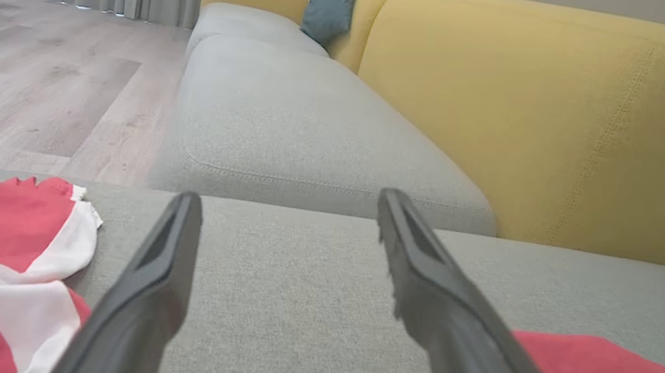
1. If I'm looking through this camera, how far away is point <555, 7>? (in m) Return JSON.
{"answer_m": 0.92}
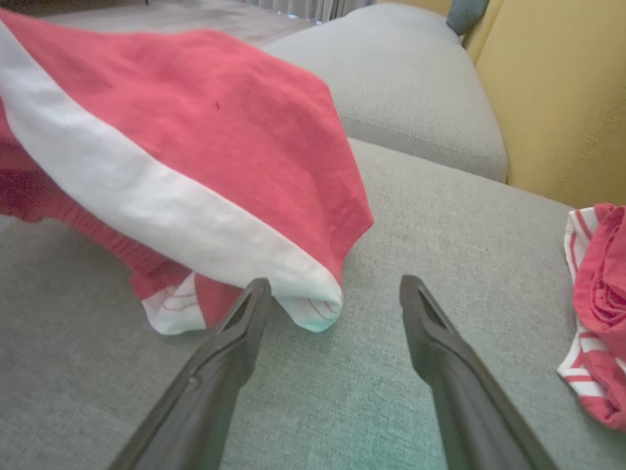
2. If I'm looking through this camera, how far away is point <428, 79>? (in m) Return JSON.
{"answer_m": 0.68}
